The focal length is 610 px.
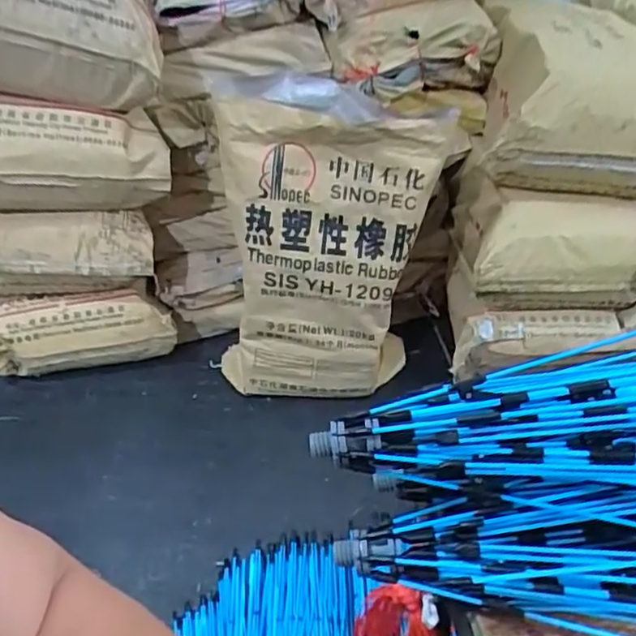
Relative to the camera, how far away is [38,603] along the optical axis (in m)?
0.270

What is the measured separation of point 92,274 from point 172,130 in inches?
18.15

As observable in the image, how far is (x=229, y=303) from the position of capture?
6.237 feet

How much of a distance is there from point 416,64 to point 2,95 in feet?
3.321

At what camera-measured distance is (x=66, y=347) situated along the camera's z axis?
1.745 m

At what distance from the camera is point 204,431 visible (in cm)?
163.0

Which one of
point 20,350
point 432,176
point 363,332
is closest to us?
point 432,176

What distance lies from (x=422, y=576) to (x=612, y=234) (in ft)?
4.306

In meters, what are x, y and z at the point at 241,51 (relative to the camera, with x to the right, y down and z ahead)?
(-0.211, -0.734, 1.689)

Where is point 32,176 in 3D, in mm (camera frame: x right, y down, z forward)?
(-705, -350, 1517)

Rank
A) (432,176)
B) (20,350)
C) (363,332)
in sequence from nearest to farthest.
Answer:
(432,176)
(363,332)
(20,350)

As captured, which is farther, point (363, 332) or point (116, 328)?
point (116, 328)

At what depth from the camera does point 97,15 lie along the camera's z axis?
55.77 inches

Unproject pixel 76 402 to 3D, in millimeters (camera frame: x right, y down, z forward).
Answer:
(-722, 254, 1836)

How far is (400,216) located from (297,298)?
0.315 metres

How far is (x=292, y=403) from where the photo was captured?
1.709 meters

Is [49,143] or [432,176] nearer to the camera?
[432,176]

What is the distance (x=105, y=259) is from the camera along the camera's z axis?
1.642 metres

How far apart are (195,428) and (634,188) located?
4.063 feet

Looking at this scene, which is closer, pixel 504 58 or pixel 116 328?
pixel 504 58

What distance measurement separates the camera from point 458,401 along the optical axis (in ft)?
1.069

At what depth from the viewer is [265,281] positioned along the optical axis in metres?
1.440

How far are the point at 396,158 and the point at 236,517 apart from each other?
0.875 meters
